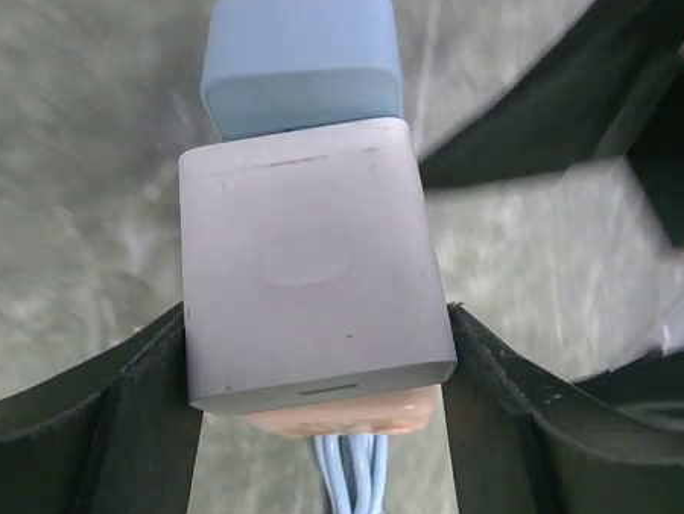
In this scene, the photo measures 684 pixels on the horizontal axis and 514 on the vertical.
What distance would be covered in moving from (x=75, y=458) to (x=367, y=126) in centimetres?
8.6

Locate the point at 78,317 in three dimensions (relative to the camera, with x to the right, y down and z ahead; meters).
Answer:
(-0.099, 0.022, 0.225)

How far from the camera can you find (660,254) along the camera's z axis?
536 millimetres

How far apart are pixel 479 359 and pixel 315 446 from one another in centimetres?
23.2

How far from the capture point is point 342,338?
114mm

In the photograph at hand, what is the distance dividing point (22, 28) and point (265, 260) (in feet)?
0.44

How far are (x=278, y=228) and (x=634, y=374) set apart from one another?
0.08 m

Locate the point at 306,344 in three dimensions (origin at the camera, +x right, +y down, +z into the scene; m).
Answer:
(-0.007, 0.017, 0.114)

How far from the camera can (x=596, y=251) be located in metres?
0.46

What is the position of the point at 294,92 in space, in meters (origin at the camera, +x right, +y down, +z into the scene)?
(-0.010, -0.035, 0.126)

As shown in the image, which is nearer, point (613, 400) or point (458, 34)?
point (613, 400)

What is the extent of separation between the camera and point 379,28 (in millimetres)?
125

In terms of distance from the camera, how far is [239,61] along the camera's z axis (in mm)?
124

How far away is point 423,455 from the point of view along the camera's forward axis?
15.11 inches

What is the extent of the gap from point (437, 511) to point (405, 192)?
13.65 inches

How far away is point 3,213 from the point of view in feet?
0.66

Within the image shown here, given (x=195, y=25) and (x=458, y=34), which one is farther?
(x=458, y=34)

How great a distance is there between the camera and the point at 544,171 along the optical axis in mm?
193

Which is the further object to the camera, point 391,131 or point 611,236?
point 611,236

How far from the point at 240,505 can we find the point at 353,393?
8.19 inches

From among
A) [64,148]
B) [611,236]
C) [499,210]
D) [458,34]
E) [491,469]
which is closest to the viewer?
[491,469]

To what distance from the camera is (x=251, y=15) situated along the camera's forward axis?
0.421 feet

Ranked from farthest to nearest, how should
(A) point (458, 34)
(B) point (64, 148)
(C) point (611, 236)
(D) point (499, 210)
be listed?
(C) point (611, 236) → (D) point (499, 210) → (A) point (458, 34) → (B) point (64, 148)
